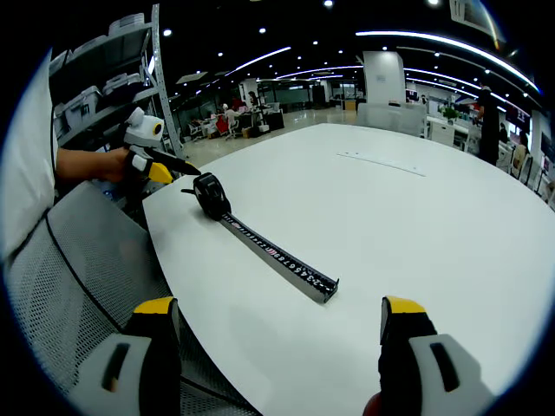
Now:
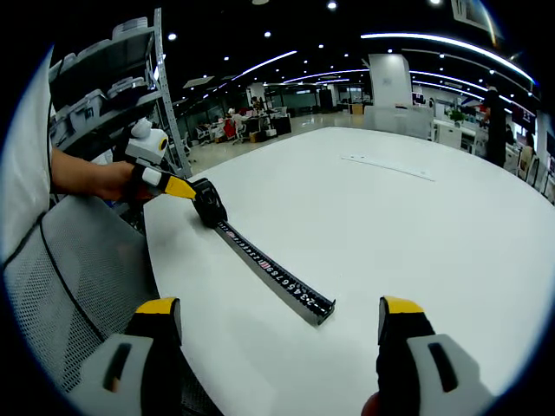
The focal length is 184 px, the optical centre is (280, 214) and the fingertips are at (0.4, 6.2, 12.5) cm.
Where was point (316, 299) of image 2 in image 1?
[321, 279]
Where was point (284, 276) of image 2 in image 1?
[291, 261]
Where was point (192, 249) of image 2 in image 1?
[197, 240]
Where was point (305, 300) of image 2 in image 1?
[311, 281]
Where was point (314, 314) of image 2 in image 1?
[320, 292]
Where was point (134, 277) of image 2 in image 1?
[141, 268]
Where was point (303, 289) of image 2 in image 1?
[309, 271]
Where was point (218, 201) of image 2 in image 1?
[223, 194]
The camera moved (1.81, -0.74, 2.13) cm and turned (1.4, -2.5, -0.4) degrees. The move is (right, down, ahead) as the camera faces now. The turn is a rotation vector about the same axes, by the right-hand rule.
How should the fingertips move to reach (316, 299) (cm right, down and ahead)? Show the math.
Same point in image 1: (321, 279)
Lens distortion: too large to triangulate
Depth by eye ≈ 17.2 cm
Right of the camera ≈ 3.7 cm
Down from the camera ≈ 8.8 cm
From the fingertips = (right, down, depth) − fingertips = (3.7, 8.8, 17.2) − (0.4, 6.2, 12.5) = (3.3, 2.6, 4.7) cm
Is that point where the fingertips would close? no
